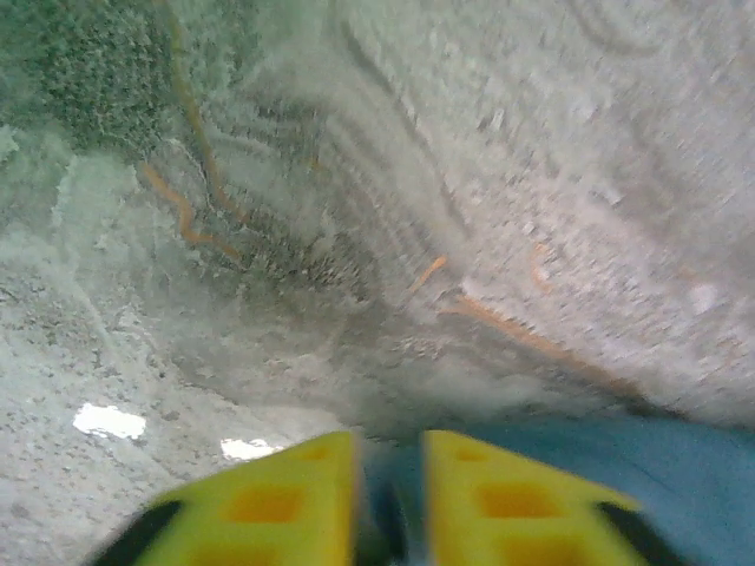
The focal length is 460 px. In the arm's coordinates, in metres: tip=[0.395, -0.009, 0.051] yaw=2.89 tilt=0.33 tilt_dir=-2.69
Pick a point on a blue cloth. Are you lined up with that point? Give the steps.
Blue cloth: at (690, 472)
Where the gripper would land: (356, 382)
Error right in the image ≈ 0.099 m
Error up in the image ≈ -0.032 m
Image right, in the arm's axes = (cos(yaw), sin(yaw)) = (cos(2.89), sin(2.89)) = (-0.969, 0.249)
Image up, in the arm's axes = (-sin(yaw), cos(yaw)) = (-0.249, -0.969)
Move = error right × image right + error up × image up = 0.099 × (-0.969, 0.249) + (-0.032) × (-0.249, -0.969) = (-0.088, 0.056) m
New position = tip + move = (0.395, -0.009) + (-0.088, 0.056) = (0.307, 0.047) m
Distance to move = √((-0.088)² + 0.056²) = 0.104 m
Lined up (within 0.02 m)? 0.104 ≥ 0.02, so no
